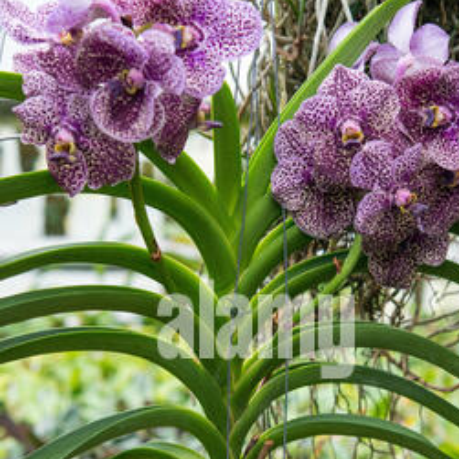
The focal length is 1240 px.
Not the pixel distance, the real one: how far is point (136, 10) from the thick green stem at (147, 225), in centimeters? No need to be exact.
14

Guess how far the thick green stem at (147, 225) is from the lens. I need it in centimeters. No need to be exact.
85

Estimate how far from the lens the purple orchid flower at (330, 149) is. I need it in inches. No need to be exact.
35

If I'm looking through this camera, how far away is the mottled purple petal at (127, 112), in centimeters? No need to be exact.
81

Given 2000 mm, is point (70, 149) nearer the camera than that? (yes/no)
Yes

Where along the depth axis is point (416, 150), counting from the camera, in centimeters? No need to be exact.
87

